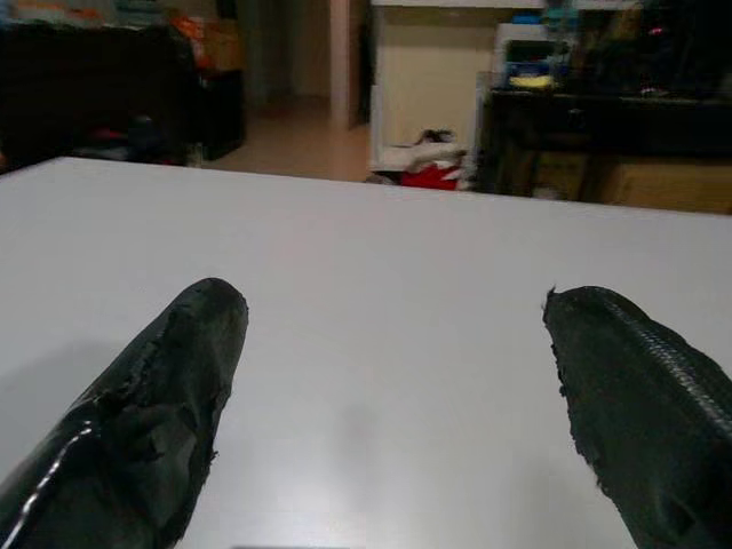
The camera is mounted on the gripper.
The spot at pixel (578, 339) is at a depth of 3 inches.
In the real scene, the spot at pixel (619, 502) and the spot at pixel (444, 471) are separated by 6 inches, point to point.
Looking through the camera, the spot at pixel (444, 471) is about 9 inches away.
